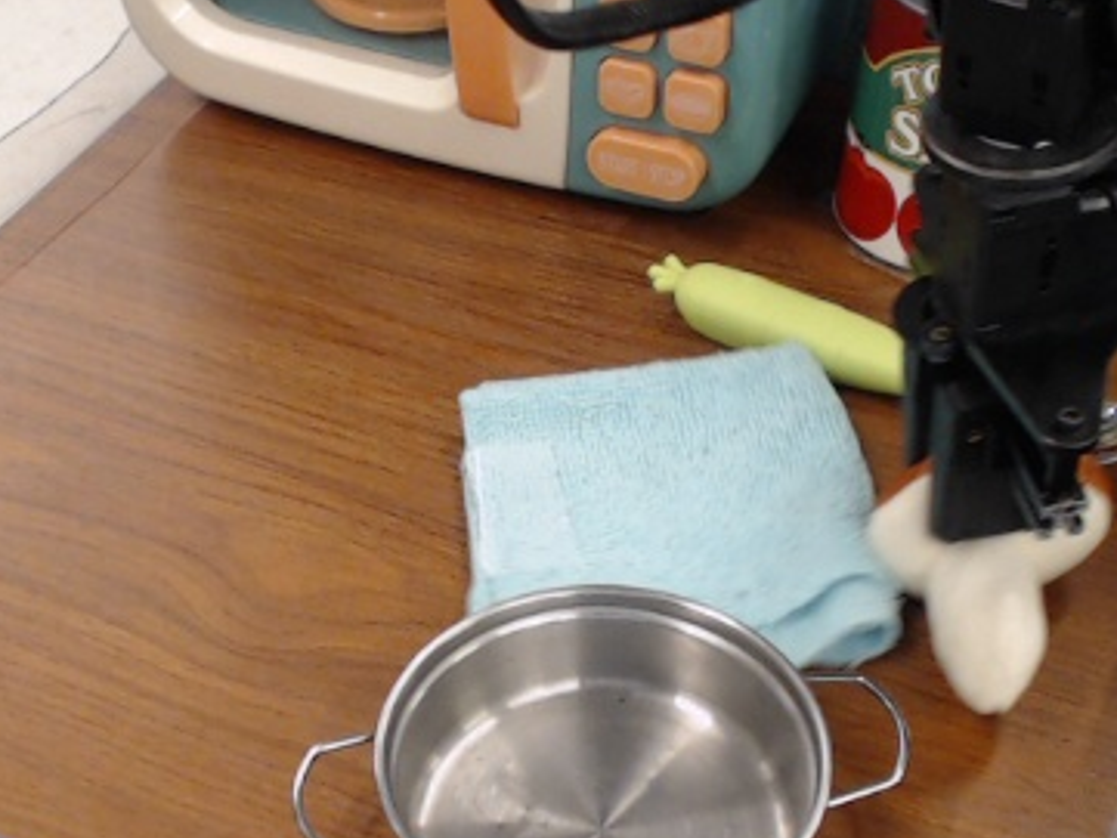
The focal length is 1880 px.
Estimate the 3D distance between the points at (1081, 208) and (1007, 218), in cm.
1.5
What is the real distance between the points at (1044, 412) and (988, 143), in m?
0.055
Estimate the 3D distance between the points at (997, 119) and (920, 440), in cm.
10.2
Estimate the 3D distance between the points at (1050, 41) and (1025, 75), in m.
0.009
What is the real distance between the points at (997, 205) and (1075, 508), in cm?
6.5
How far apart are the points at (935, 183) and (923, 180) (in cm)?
0.3
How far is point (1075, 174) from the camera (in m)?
0.369
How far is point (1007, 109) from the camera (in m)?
0.368
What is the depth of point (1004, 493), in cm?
43.2
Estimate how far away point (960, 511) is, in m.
0.425
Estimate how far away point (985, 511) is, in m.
0.436
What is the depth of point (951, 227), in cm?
40.1
